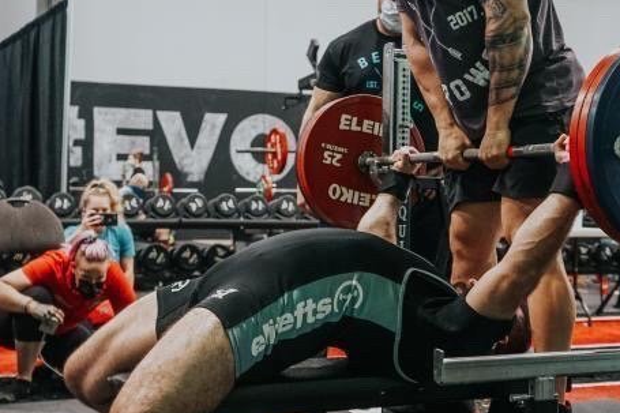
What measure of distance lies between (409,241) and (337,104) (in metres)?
0.47

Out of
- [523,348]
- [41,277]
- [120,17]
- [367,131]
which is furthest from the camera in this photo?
[120,17]

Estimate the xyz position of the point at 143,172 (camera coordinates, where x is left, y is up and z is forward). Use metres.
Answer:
(1.45, 0.30, 8.02)

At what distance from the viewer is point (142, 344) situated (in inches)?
72.3

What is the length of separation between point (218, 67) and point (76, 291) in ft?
20.0

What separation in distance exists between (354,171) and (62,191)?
131 inches

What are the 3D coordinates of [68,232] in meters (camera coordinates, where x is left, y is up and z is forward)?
(1.30, -0.14, 4.98)

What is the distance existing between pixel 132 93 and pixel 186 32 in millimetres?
880

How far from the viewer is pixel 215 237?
8860 millimetres

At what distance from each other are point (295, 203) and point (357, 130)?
3510 mm

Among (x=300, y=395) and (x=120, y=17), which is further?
(x=120, y=17)

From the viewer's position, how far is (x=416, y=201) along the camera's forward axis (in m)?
2.93

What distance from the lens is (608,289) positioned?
25.3 ft

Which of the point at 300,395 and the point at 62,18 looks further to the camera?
the point at 62,18

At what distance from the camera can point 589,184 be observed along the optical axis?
63.6 inches

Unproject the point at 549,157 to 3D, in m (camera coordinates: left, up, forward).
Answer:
(-0.56, 0.11, 2.15)

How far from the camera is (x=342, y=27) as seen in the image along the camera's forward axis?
981 cm

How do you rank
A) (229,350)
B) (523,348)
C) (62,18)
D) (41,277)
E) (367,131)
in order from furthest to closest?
(62,18) > (41,277) > (367,131) > (523,348) > (229,350)

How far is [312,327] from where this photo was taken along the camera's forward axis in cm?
167

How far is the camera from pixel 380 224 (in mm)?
2410

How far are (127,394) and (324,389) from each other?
1.11 feet

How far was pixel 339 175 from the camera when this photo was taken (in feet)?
9.04

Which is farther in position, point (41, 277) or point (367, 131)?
point (41, 277)
